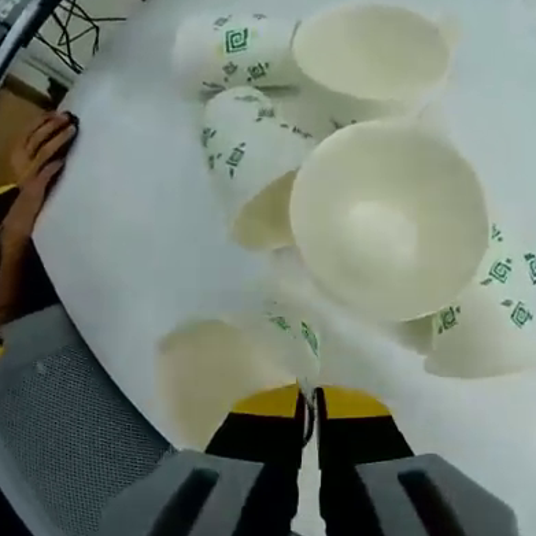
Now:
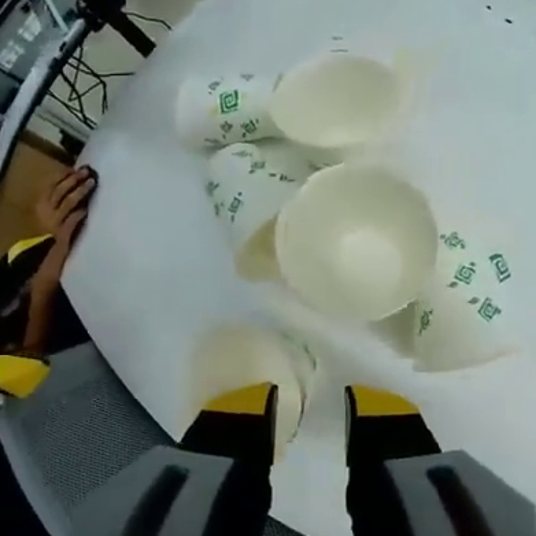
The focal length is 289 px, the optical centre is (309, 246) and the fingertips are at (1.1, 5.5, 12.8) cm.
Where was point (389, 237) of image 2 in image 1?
[427, 214]
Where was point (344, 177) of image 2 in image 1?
[382, 135]
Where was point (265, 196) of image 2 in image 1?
[274, 150]
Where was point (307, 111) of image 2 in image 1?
[339, 56]
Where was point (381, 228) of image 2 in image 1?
[418, 202]
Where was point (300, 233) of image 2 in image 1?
[322, 193]
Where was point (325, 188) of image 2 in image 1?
[359, 144]
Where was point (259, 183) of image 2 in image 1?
[267, 133]
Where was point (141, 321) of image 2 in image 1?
[118, 285]
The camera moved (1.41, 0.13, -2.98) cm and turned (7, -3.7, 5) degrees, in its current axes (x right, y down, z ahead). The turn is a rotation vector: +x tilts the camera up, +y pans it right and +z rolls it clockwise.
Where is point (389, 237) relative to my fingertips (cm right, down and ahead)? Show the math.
Same point in image 1: (427, 214)
Lens distortion: small
Without the rotation = (427, 214) rotated by (-7, 3.7, -5) degrees = (446, 238)
Disparity in x = 446 - 389 = 57 px
Pixels from centre = 446 - 309 = 137 px
Depth = (focal length · move right - pixels from centre · move ahead) / disparity = (289 · 1.41 - 137 · (-2.98)) / 57 = (407.49 - (-408.26)) / 57 = 815.75 / 57 = 14.3 cm
Right of the camera ≈ 4.1 cm
Down from the camera ≈ -0.5 cm
From the fingertips = (right, down, depth) - fingertips = (4.1, -0.5, 14.3) - (1.1, 5.5, 12.8) = (3.0, -6.0, 1.5) cm
Between the fingers? no
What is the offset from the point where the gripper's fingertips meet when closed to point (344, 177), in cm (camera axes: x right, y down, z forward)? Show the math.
Same point in image 1: (382, 135)
Lens distortion: small
Without the rotation = (382, 135) rotated by (-7, 3.7, -5) degrees = (391, 166)
Disparity in x = 391 - 344 = 47 px
Pixels from centre = 391 - 309 = 82 px
Depth = (focal length · move right - pixels from centre · move ahead) / disparity = (289 · 1.41 - 82 · (-2.98)) / 47 = (407.49 - (-244.36)) / 47 = 651.85 / 47 = 13.9 cm
Right of the camera = (x - centre x) · depth / focal length = (344 - 309) · 13.9 / 289 = 1.7 cm
Down from the camera = (y - centre y) · depth / focal length = (177 - 246) · 13.9 / 289 = -3.3 cm
From the fingertips = (right, down, depth) - fingertips = (1.7, -3.3, 13.9) - (1.1, 5.5, 12.8) = (0.6, -8.8, 1.1) cm
Between the fingers? no
